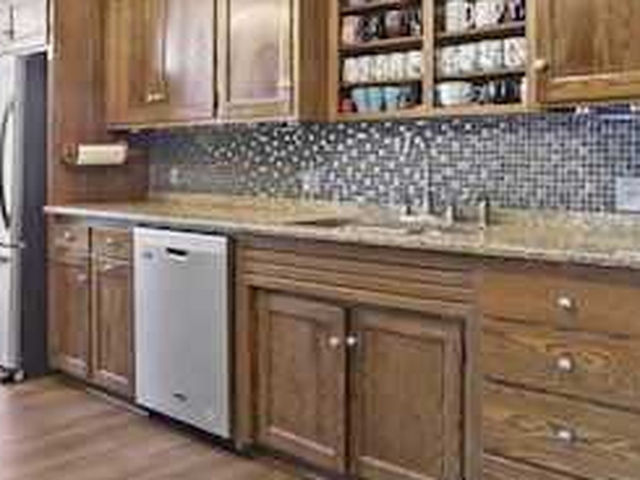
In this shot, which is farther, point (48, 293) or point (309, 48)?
point (48, 293)

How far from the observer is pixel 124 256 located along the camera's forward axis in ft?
12.3

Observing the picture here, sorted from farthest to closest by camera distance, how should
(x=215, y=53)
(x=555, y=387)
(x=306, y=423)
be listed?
(x=215, y=53), (x=306, y=423), (x=555, y=387)

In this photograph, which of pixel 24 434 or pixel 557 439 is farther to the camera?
pixel 24 434

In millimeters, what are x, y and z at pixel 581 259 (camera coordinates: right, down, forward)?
(682, 41, 2257)

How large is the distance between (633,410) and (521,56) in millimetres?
1243

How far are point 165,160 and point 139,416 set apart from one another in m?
1.46

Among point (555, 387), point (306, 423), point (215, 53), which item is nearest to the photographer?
point (555, 387)

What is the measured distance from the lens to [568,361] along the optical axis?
2352 millimetres

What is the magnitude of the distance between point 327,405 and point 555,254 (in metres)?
1.05

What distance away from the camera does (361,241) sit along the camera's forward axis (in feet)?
9.08

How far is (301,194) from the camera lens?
3805mm

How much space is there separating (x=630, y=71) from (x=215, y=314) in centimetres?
175

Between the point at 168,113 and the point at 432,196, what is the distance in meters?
1.45

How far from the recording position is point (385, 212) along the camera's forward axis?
3476 mm

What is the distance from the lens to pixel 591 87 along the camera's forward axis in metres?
2.53

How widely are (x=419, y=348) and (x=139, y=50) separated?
7.64ft

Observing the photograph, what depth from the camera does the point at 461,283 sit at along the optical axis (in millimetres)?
2564

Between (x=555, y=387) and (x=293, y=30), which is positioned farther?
(x=293, y=30)

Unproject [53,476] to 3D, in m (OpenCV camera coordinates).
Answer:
(-0.98, 0.85, 3.05)

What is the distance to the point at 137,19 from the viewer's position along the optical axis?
13.6 feet

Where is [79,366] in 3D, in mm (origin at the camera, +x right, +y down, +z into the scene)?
(-1192, 613, 4078)

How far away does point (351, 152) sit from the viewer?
3.62 m
